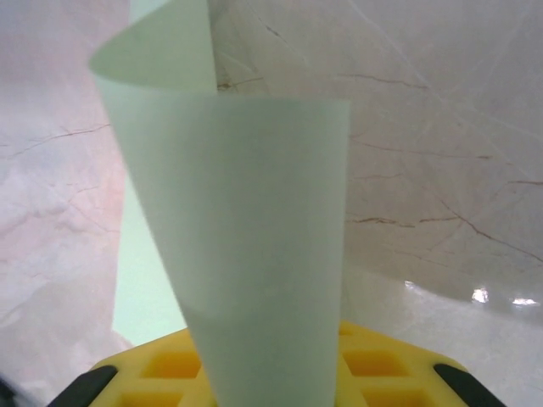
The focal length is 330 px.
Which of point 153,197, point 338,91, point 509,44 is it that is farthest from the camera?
point 338,91

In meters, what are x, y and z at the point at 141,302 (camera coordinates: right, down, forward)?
(-0.067, 0.052, 0.177)

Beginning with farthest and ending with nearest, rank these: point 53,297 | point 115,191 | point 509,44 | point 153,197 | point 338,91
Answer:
point 53,297
point 115,191
point 338,91
point 509,44
point 153,197

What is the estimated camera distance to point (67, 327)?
0.757 feet

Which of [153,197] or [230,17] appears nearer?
[153,197]

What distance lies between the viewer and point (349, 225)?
4.22 inches

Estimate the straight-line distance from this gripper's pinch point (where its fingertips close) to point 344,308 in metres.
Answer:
0.04

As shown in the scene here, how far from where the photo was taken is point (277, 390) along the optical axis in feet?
0.16

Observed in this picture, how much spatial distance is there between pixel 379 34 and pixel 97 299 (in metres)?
0.20

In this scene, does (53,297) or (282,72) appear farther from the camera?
(53,297)

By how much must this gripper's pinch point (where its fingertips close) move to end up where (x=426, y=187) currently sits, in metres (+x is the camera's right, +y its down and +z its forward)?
(0.043, -0.040, 0.000)

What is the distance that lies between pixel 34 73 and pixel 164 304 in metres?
0.13

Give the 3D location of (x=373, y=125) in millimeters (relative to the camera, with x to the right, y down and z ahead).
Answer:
(30, -22, 94)

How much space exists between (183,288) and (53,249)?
0.657 feet

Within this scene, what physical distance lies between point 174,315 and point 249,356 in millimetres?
132

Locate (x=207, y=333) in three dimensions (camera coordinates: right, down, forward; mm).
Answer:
(-9, 19, 48)

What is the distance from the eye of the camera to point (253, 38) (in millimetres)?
103

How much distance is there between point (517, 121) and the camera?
79 millimetres

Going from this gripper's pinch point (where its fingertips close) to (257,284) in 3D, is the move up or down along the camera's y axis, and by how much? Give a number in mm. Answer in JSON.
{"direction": "up", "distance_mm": 25}

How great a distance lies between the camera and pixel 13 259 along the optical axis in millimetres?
237

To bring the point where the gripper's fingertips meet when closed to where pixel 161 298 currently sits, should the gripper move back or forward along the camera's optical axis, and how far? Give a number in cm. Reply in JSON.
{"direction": "forward", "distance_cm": 7.5}

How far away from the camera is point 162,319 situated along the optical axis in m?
0.17

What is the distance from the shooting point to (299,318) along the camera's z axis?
4.6 cm

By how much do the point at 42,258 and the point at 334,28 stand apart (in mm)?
223

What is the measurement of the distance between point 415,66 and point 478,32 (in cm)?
1.4

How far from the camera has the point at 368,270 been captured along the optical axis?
109 mm

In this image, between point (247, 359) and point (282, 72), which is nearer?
point (247, 359)
